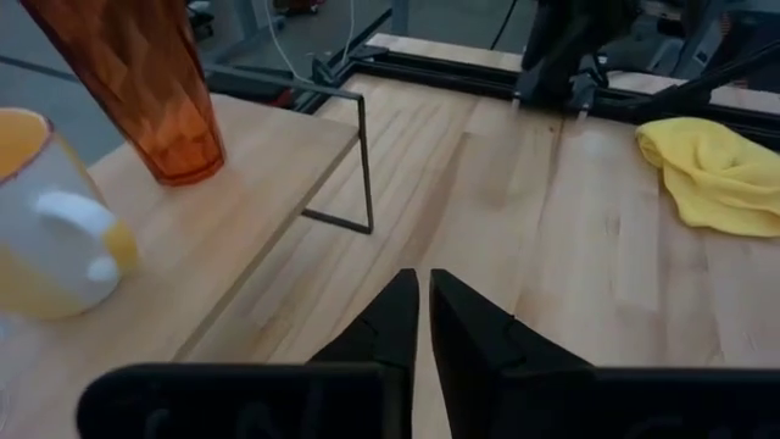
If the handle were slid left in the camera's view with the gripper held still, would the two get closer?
no
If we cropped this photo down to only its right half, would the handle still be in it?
no
